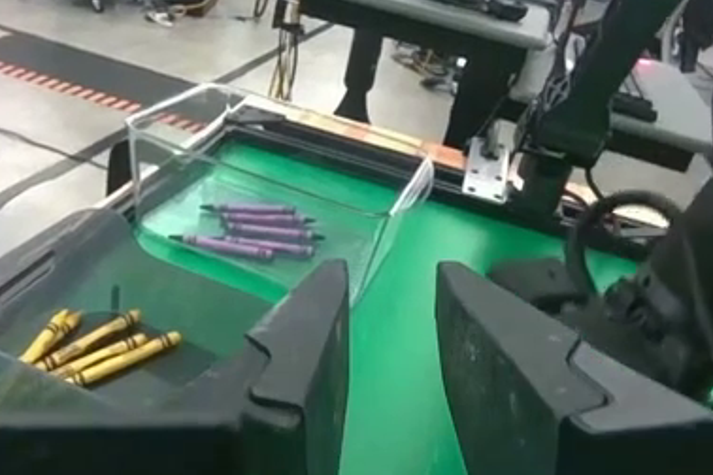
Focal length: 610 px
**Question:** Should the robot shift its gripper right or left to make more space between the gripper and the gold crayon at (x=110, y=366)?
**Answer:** right

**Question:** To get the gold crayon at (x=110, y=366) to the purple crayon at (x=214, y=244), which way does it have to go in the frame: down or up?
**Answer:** up

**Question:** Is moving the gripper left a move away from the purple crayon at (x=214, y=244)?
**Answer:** no

